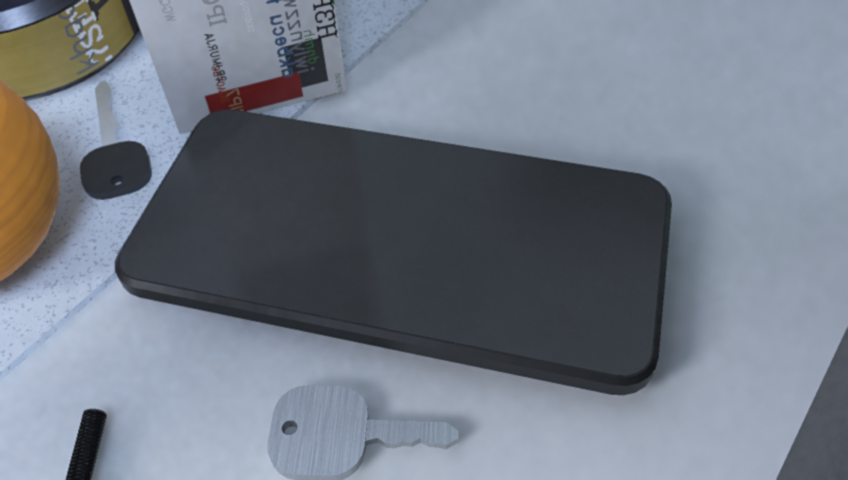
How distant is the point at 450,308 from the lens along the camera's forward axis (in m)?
0.212

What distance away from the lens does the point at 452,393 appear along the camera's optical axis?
0.209 metres

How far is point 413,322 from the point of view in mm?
209

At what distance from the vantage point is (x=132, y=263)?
22.4 centimetres

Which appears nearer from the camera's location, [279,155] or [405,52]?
[279,155]

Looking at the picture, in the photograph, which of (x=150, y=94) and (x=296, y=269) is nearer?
(x=296, y=269)

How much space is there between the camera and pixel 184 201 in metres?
0.238

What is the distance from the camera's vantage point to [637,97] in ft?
0.904

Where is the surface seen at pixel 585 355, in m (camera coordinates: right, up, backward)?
(0.040, -0.029, -0.202)

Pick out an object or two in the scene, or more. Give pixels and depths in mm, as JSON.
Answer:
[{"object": "phone", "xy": [412, 248], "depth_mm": 224}]

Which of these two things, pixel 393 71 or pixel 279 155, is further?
pixel 393 71

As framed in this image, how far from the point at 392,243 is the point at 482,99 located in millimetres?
77

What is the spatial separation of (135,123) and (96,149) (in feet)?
0.057

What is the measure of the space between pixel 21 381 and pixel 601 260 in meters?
0.159

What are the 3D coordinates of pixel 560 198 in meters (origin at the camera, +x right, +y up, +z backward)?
(0.040, 0.012, -0.234)

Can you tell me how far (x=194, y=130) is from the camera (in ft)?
0.843

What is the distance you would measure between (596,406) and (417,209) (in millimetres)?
74

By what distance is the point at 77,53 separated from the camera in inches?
10.77
